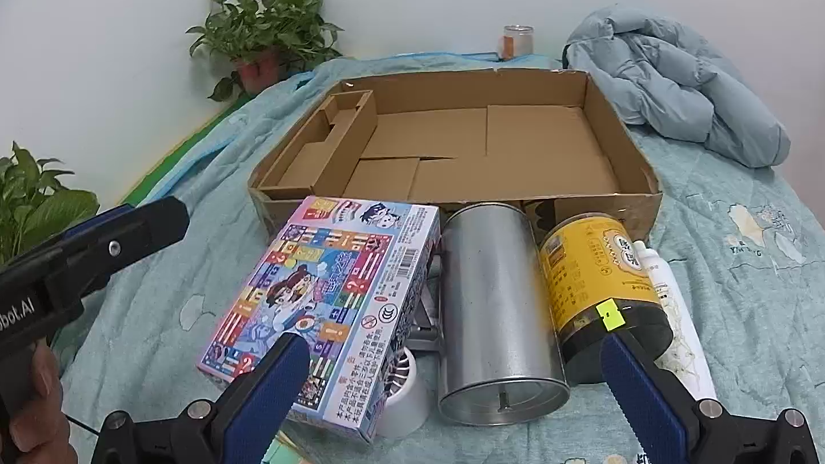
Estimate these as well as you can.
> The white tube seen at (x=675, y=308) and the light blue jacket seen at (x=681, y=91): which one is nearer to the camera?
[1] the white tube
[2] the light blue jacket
1
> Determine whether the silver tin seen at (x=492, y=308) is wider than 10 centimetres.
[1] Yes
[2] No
2
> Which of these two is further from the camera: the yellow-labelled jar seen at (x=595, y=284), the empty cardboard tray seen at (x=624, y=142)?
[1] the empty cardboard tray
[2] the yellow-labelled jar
1
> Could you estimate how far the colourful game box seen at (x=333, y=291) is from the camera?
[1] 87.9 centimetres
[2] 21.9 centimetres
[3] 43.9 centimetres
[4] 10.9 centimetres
2
